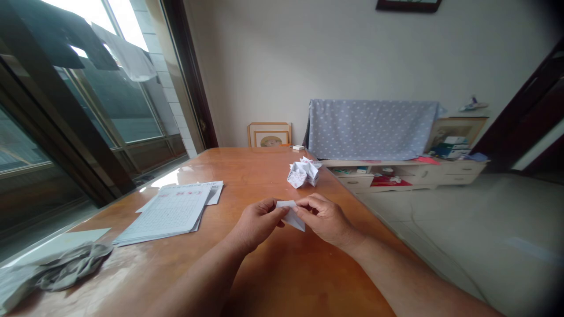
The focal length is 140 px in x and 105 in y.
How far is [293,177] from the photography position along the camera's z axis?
1.743 feet

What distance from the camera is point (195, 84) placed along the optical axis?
3.602ft

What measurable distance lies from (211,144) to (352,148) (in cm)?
152.3

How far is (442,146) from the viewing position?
6.065ft

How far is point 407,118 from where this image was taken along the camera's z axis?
146.9cm

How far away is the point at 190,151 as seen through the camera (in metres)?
1.499

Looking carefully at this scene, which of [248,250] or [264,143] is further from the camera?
[264,143]

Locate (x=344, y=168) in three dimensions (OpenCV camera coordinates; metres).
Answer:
(0.750, 0.102, 1.712)

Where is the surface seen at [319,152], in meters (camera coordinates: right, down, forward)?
(0.397, -0.150, 1.543)

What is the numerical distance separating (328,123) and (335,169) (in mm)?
729

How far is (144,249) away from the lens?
0.997ft

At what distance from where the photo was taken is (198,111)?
1.199 meters

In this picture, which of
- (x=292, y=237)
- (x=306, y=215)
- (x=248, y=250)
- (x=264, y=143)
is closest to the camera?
(x=248, y=250)

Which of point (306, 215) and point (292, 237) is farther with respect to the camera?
point (292, 237)

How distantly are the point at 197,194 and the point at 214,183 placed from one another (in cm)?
8.8

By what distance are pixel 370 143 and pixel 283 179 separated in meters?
1.420

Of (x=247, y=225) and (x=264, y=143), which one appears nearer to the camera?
(x=247, y=225)

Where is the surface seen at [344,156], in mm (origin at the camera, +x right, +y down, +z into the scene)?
(706, -91, 1621)

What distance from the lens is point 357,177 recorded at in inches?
62.34

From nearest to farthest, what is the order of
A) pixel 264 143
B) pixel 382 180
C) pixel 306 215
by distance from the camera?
1. pixel 306 215
2. pixel 264 143
3. pixel 382 180

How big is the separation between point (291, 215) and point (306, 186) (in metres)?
0.292

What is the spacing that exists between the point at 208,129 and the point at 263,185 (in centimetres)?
114.3

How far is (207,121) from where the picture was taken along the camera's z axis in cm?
132.0
